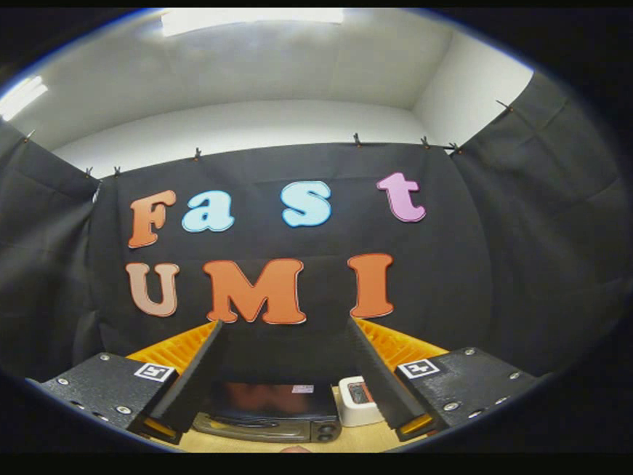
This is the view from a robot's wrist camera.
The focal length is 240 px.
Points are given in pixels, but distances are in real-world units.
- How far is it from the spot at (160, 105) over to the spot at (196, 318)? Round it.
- approximately 2.1 metres
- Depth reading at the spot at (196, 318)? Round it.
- approximately 0.6 metres
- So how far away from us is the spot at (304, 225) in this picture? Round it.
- approximately 0.7 metres
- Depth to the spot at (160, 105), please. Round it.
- approximately 1.5 metres
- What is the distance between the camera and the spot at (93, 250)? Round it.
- approximately 0.7 metres
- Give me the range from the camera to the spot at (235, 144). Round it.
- approximately 1.6 metres
